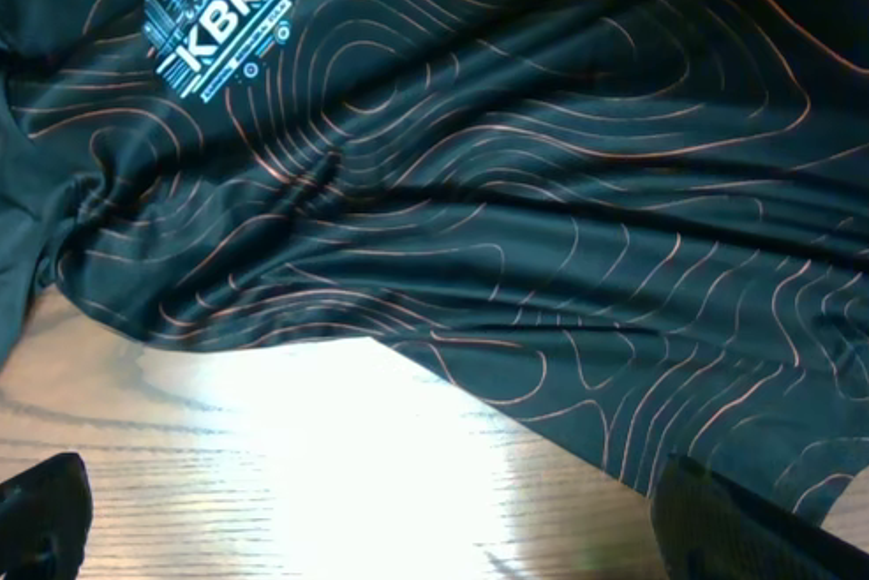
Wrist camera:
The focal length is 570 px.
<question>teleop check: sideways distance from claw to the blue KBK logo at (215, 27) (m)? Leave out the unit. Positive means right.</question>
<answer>-0.07</answer>
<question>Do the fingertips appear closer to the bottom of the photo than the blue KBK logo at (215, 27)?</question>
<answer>yes</answer>
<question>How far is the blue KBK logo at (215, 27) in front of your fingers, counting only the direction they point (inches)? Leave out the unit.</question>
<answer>9</answer>
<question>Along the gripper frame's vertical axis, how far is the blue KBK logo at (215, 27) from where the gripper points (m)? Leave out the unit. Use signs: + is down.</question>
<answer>-0.07</answer>
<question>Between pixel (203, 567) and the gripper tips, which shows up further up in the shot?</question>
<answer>the gripper tips</answer>
